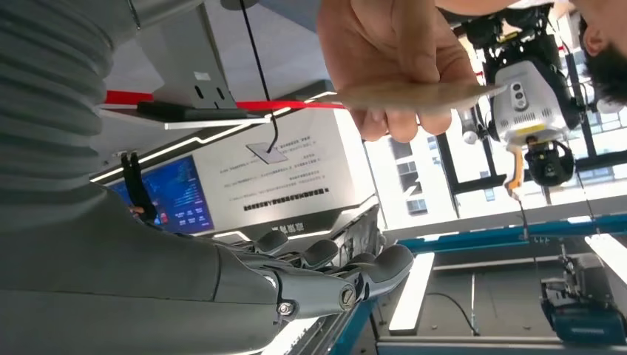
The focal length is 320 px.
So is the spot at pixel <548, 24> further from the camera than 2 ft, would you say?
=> Yes.
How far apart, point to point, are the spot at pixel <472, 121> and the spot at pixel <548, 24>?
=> Approx. 1.6 ft.
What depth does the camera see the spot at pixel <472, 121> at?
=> Approx. 5.2 ft.
